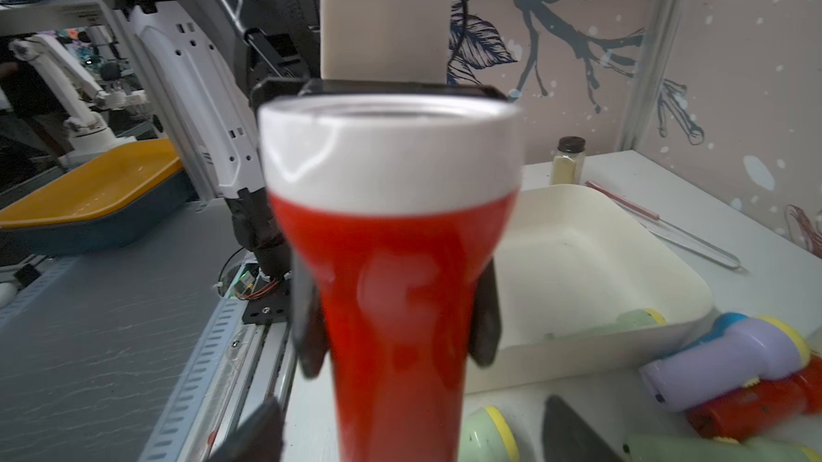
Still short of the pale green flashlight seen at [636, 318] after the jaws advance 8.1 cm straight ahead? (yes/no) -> Yes.
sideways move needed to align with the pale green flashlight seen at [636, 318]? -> Right 23.2 cm.
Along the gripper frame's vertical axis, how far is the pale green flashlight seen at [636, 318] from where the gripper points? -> Down 13.3 cm.
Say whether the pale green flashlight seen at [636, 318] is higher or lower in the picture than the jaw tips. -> Higher.
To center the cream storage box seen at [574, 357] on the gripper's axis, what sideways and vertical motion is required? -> Right 15.0 cm / down 14.3 cm.
